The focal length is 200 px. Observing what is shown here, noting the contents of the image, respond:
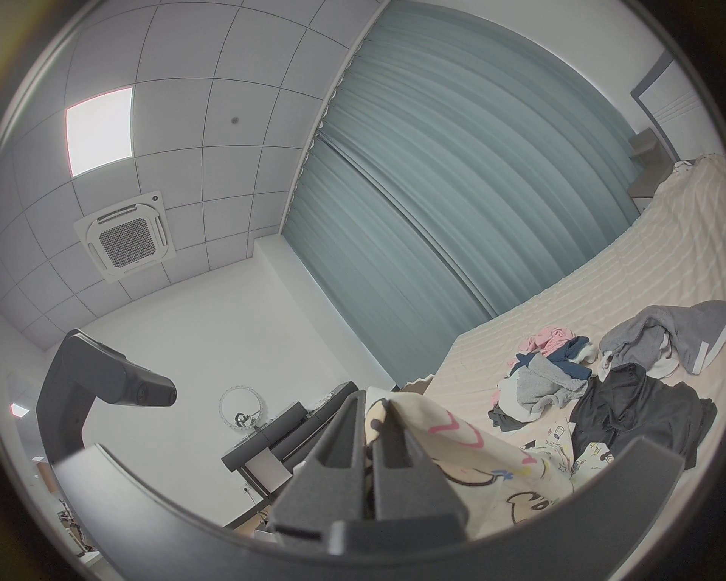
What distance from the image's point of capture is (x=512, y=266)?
1196mm

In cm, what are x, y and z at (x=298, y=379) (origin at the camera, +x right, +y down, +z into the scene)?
(-81.6, 112.8, 229.5)

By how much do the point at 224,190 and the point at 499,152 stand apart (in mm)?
2501

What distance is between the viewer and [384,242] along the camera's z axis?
182.5 centimetres

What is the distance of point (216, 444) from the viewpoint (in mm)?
1428

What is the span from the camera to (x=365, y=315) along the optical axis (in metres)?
2.372

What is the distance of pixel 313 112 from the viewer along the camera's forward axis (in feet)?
5.203

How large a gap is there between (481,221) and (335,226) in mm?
1505

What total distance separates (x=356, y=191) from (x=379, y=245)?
0.586 meters

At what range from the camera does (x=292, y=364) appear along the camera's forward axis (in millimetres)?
2365

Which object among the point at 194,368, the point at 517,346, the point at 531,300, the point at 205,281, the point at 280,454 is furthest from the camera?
the point at 205,281

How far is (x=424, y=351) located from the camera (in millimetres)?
2011

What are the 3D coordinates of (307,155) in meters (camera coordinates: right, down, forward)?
(-0.657, -1.610, 2.002)

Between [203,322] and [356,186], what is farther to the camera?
[203,322]

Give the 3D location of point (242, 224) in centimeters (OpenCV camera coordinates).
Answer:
(-159.9, -87.4, 226.4)

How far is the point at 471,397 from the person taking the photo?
0.698 metres

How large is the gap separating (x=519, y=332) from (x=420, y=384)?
5.331ft

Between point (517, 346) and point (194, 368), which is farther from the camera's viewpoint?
point (194, 368)

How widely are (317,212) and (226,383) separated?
2.300 metres

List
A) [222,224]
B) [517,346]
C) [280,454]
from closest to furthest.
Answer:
[517,346]
[280,454]
[222,224]

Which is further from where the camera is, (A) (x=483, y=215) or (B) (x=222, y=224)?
(B) (x=222, y=224)

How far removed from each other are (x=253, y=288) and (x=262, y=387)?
1408mm

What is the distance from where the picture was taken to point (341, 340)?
8.129ft
